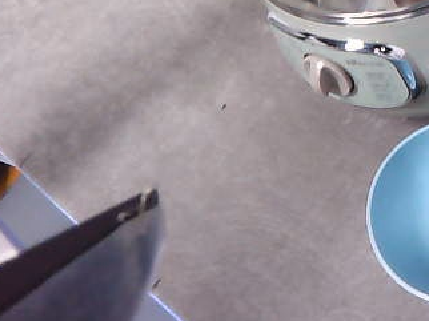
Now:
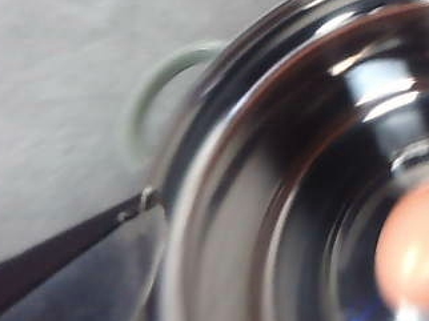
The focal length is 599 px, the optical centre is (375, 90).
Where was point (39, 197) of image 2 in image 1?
[174, 9]
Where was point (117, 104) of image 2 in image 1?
out of view
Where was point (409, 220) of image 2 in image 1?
out of view
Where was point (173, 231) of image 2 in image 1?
out of view
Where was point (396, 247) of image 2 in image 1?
out of view
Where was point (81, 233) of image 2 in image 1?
on the gripper
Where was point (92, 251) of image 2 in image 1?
on the gripper
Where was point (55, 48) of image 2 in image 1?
out of view
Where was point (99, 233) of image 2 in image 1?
on the gripper
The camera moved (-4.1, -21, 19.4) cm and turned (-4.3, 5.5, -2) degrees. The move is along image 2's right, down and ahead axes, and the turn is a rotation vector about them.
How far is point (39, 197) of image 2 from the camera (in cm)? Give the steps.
Match in image 1: (174, 9)
Lens distortion: small
Without the rotation = (174, 9) rotated by (4.3, -5.5, 2) degrees = (108, -50)
Shift in y = -50 − 197 = -247 px
Pixels from centre = -50 − 90 = -140 px
Depth = (focal length × move down − pixels from centre × move ahead) ÷ shift = (599 × (-21) − (-140) × 19.4) ÷ (-247) = (-12579 − (-2716)) ÷ (-247) = -9863 ÷ (-247) = 39.9 cm
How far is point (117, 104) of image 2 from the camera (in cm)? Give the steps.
Match in image 1: out of view, so can't triangulate
Estimated depth ≈ 42.8 cm
